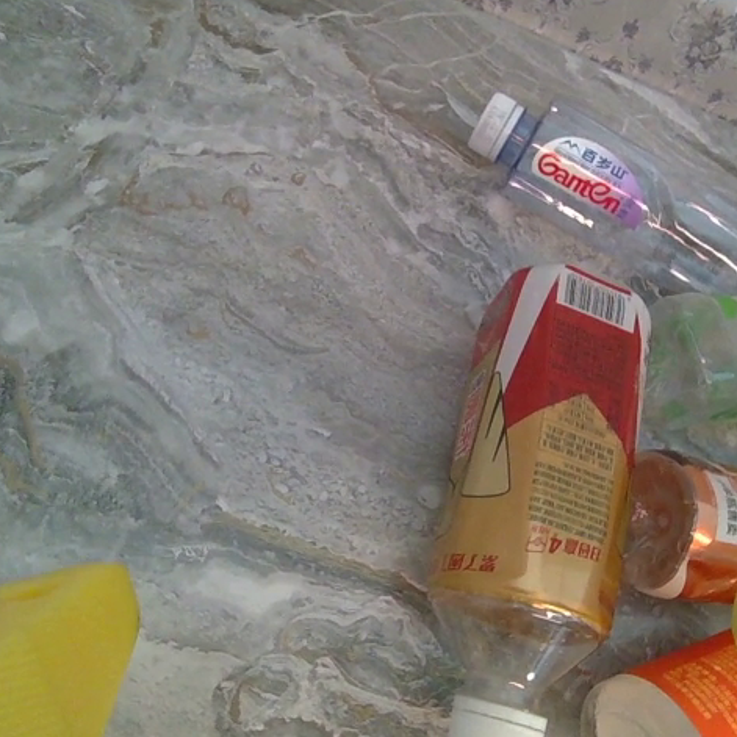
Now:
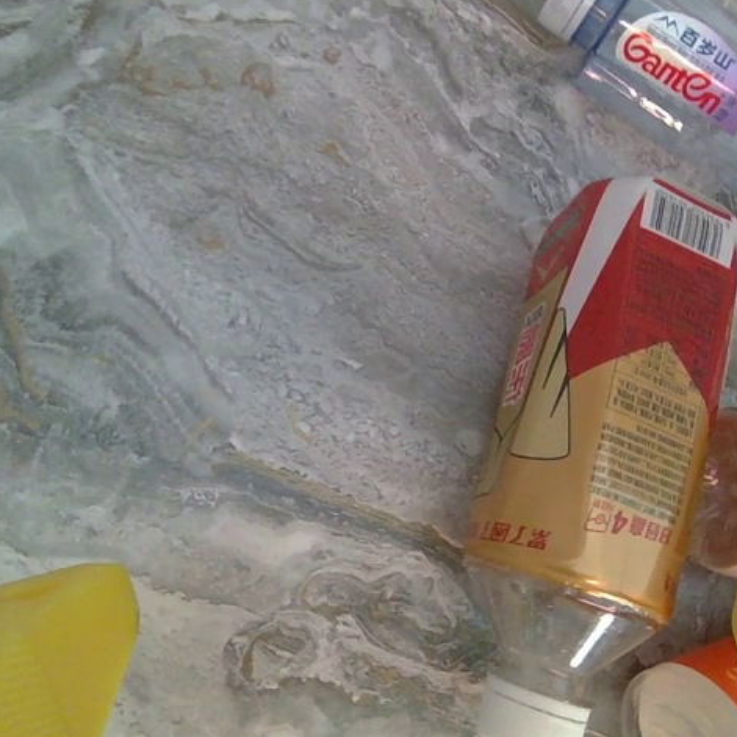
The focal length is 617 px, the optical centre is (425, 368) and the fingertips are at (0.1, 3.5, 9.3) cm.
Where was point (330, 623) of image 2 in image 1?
[311, 665]
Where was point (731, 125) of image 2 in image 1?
[631, 222]
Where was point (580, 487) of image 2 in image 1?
[520, 515]
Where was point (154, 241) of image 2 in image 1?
[149, 334]
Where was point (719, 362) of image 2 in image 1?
[631, 409]
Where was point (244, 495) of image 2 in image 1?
[230, 551]
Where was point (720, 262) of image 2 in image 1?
[625, 328]
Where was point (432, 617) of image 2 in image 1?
[403, 656]
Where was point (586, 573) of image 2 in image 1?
[530, 588]
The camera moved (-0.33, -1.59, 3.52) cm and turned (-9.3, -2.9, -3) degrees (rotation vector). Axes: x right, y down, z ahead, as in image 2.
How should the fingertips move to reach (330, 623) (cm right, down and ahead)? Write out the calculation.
Match in image 1: (311, 665)
Lens distortion: small
With the camera's turn undone = (311, 665) rotated by (9.3, 2.9, 3) degrees = (337, 543)
Parallax in y = 543 − 623 = -80 px
Pixels from centre = 543 − 368 = 175 px
Depth = (focal length × move down − pixels from centre × move ahead) / parallax = (617 × (-1.59) − 175 × 3.52) / (-80) = (-981.03 − 616) / (-80) = -1597.03 / (-80) = 20.0 cm
Right of the camera = (x − centre x) × depth / focal length = (330 − 425) × 20.0 / 617 = -3.1 cm
Down from the camera = (y − centre y) × depth / focal length = (623 − 368) × 20.0 / 617 = 8.3 cm
Offset = (right, down, depth) − fingertips = (-3.1, 8.3, 20.0) − (0.1, 3.5, 9.3) = (-3.2, 4.8, 10.7) cm
Would the fingertips close on that exact spot? no
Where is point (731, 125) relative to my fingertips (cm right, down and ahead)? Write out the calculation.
Match in image 1: (631, 222)
Lens distortion: small
With the camera's turn undone = (631, 222) rotated by (9.3, 2.9, 3) degrees = (689, 120)
Parallax in x = 689 − 731 = -42 px
Pixels from centre = 689 − 425 = 264 px
Depth = (focal length × move right − pixels from centre × move ahead) / parallax = (617 × (-0.33) − 264 × 3.52) / (-42) = (-203.61 − 929.28) / (-42) = -1132.89 / (-42) = 27.0 cm
Right of the camera ≈ 13.6 cm
Down from the camera ≈ -10.7 cm
Offset = (right, down, depth) − fingertips = (13.6, -10.7, 27.0) − (0.1, 3.5, 9.3) = (13.5, -14.2, 17.7) cm
Would the fingertips close on that exact spot? no
